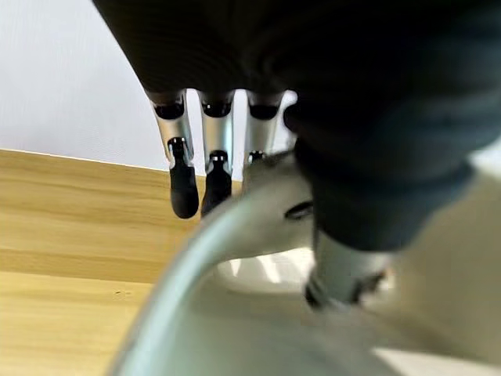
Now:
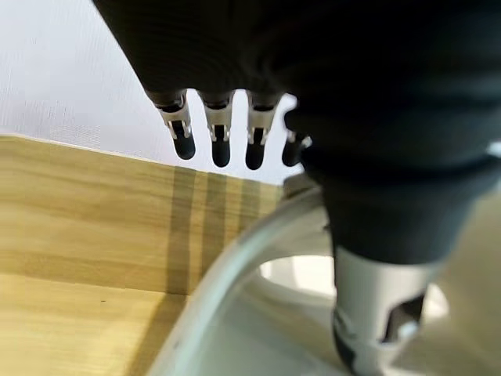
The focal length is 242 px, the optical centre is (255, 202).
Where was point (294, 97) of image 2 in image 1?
on the gripper
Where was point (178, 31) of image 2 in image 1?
on the gripper
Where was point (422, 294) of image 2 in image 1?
on the gripper
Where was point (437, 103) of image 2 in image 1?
on the gripper
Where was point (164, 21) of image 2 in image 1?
on the gripper
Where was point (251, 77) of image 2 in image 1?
on the gripper
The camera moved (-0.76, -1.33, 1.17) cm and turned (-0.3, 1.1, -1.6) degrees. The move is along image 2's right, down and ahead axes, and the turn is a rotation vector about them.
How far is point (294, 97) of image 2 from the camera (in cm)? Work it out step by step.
In image 1: it moves with the camera, so can't triangulate
Depth ≈ 6.0 cm
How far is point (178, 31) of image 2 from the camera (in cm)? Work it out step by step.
In image 1: it moves with the camera, so can't triangulate
Depth ≈ 5.7 cm
